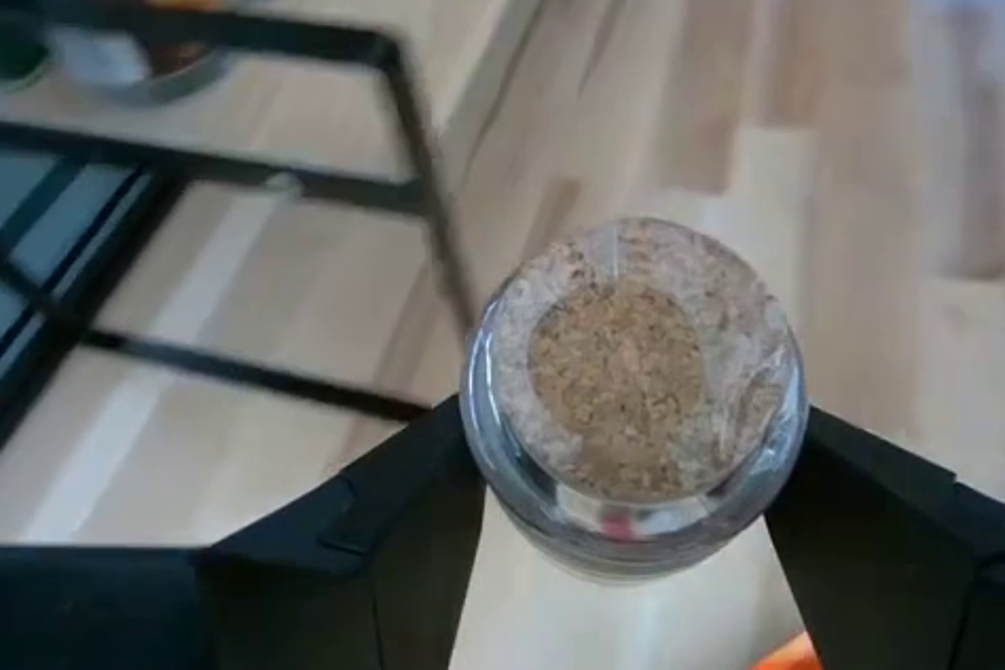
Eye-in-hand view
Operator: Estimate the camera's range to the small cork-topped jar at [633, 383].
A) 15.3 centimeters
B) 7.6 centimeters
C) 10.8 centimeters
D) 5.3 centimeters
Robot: B)
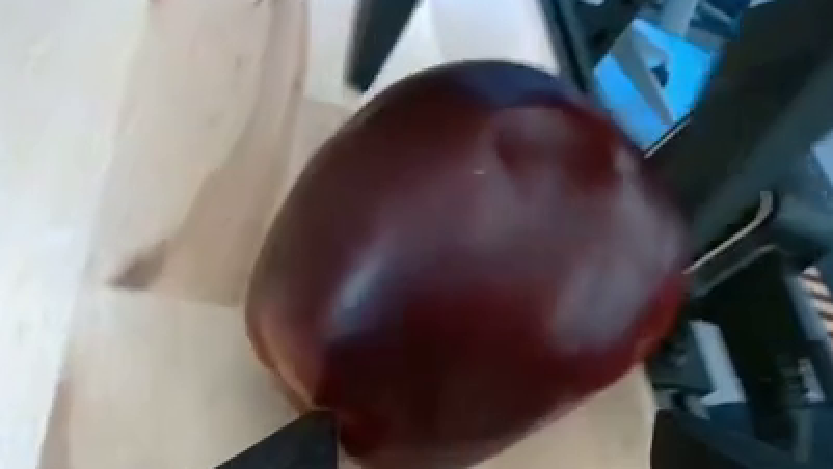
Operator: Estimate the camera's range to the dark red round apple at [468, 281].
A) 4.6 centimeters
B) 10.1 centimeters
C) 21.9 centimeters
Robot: B)
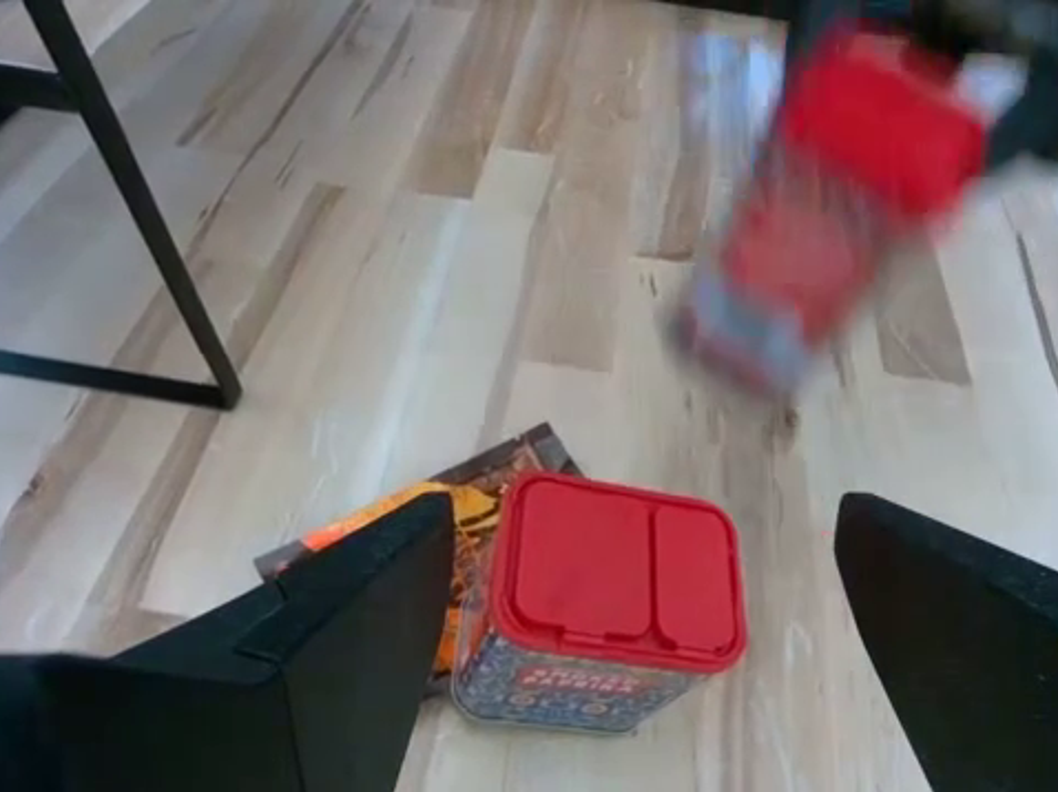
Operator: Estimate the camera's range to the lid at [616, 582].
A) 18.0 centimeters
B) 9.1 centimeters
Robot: A)
